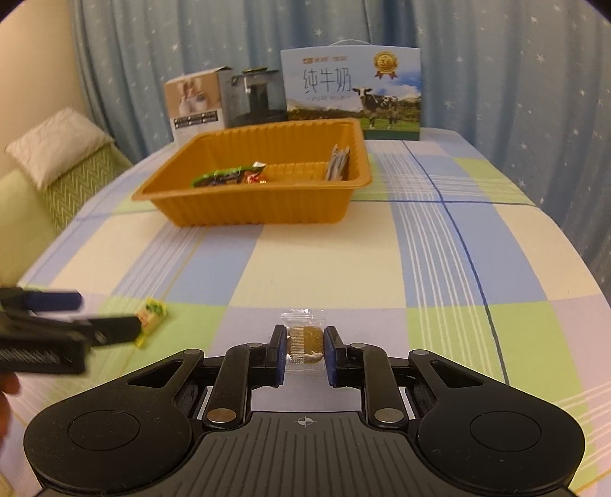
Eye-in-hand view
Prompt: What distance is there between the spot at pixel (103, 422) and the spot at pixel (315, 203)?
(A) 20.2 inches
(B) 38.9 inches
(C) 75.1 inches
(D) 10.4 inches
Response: (D) 10.4 inches

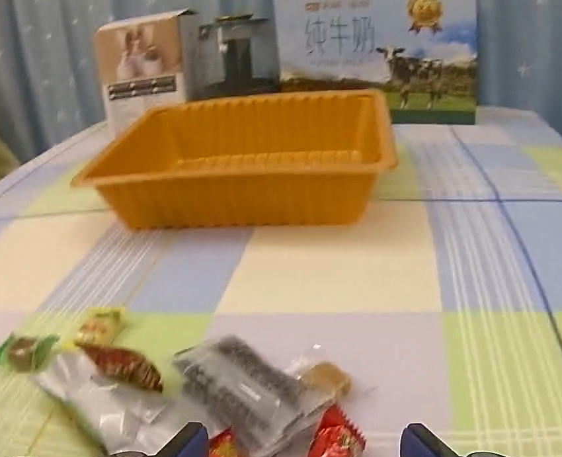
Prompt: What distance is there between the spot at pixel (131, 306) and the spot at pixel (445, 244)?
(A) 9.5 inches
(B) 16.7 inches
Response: (A) 9.5 inches

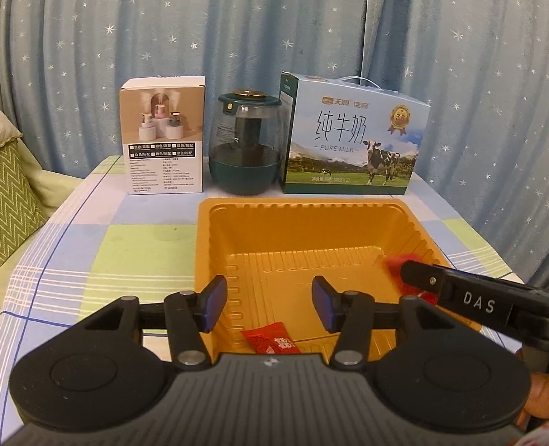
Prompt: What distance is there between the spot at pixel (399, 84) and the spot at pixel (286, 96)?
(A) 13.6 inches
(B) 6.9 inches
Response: (A) 13.6 inches

